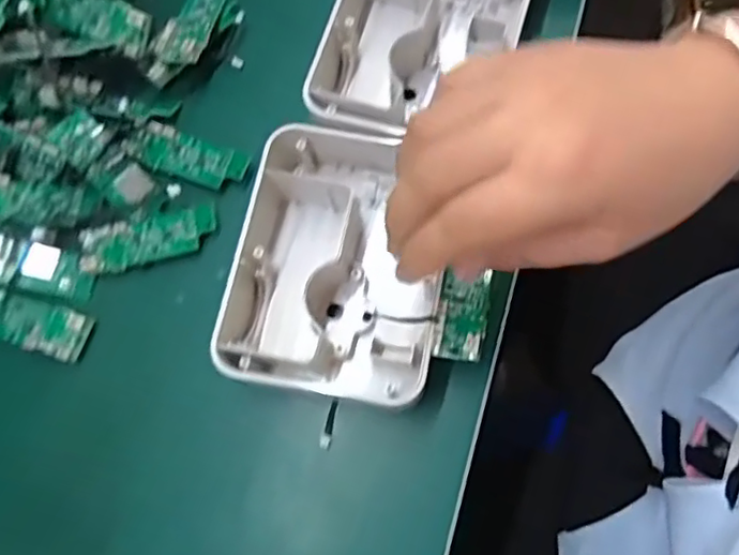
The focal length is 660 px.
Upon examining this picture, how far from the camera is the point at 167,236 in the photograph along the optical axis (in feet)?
1.199

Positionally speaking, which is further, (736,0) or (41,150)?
(736,0)

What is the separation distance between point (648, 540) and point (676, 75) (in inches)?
10.07

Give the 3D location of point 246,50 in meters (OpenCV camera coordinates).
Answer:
(-0.069, -0.132, 0.397)

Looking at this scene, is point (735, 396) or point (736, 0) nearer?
point (735, 396)

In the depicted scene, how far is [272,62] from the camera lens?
39.9 centimetres

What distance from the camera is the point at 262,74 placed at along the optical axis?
0.393 metres

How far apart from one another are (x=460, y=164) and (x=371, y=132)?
10.4 centimetres

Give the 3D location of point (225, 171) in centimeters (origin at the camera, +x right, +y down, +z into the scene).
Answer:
(-7.6, -5.7, 36.9)

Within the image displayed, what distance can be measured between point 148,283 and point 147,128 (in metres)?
0.087

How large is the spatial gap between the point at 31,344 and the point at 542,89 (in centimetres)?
28.1

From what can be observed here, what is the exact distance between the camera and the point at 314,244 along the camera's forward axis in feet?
1.170

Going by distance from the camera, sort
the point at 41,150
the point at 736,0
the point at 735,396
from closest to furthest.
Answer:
the point at 735,396 → the point at 41,150 → the point at 736,0

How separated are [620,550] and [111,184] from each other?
13.65 inches

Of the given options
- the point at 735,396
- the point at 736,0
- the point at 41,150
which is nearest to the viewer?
the point at 735,396

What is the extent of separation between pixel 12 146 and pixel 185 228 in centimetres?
10.0

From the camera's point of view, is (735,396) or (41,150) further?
(41,150)

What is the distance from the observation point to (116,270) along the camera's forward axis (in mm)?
365

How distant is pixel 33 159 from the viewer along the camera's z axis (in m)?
0.373

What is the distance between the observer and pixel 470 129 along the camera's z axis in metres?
0.235

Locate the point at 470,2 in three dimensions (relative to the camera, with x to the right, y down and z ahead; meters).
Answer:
(0.062, -0.163, 0.388)

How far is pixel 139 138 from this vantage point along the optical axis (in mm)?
381

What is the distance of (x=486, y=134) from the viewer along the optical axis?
232 millimetres
